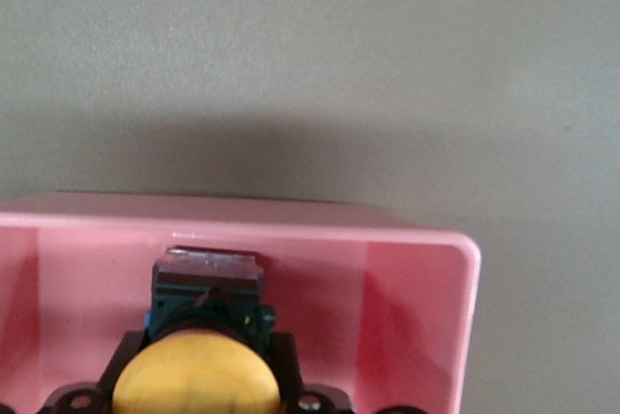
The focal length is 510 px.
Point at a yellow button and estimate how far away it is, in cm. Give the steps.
Location: (196, 400)
Opposite edges: (113, 412), (279, 412)
Apparent size = 279 - 113 = 166 px
Actual size: about 3.9 cm
Distance = focal length * actual size / apparent size = 510 * 3.9 / 166 = 12.0 cm
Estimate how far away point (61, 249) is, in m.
0.197
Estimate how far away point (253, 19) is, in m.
0.191
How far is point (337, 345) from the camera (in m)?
0.209
